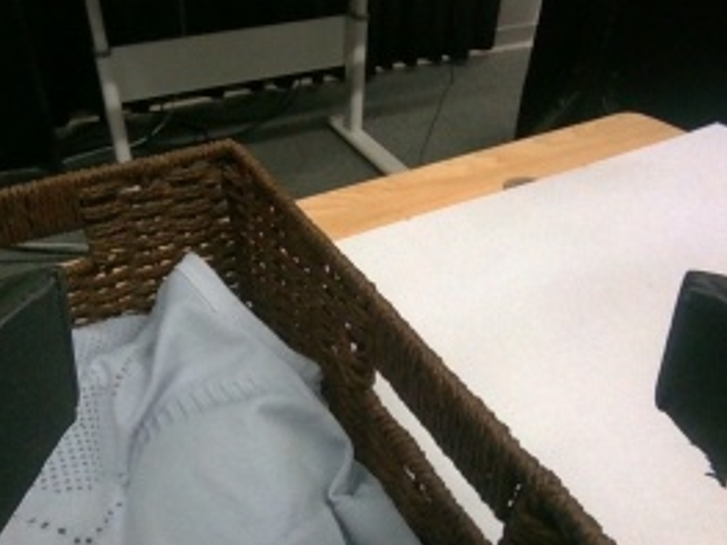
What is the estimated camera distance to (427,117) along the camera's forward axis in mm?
2171

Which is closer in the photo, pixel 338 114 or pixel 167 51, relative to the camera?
pixel 167 51

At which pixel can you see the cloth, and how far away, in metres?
(194, 488), 0.222 metres

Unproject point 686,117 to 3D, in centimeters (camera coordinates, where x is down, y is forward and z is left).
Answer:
(-31.4, 127.0, -65.0)

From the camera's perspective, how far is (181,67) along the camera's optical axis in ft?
5.47

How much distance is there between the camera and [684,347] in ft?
0.28

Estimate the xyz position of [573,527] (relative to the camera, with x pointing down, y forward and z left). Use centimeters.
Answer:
(6.5, 15.9, -5.3)

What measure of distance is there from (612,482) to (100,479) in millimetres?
241

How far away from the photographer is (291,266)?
0.29m

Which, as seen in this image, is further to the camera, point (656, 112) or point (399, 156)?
point (399, 156)

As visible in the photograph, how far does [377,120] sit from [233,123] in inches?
19.84

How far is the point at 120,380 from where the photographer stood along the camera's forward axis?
26.1 centimetres

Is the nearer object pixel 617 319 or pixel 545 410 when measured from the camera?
pixel 545 410

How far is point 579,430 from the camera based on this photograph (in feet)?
1.09

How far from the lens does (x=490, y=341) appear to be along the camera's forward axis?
15.02 inches

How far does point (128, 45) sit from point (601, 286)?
151.4 centimetres

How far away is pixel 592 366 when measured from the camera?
1.214ft

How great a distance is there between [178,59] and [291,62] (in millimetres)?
354
